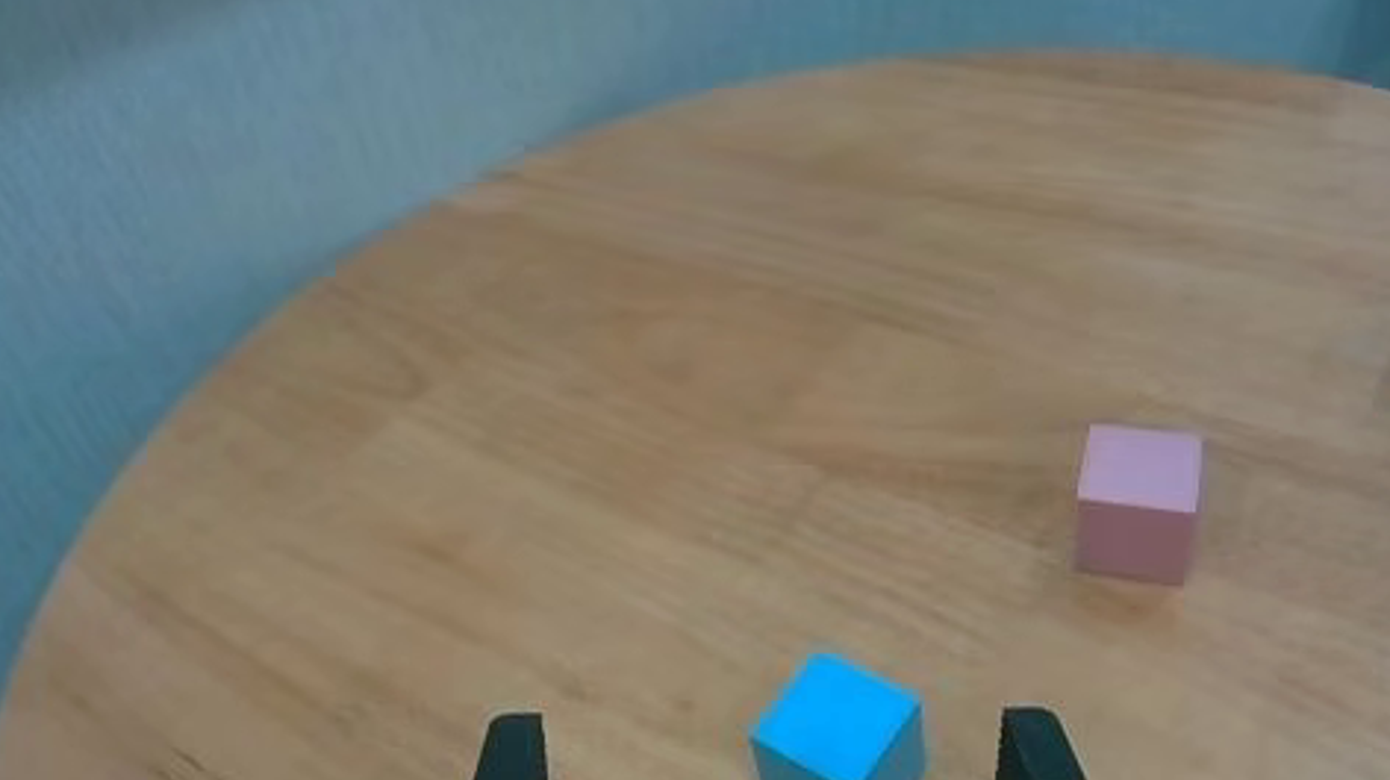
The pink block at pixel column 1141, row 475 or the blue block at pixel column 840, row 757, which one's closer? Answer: the blue block
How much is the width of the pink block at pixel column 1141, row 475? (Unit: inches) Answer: Approximately 1.2 inches.
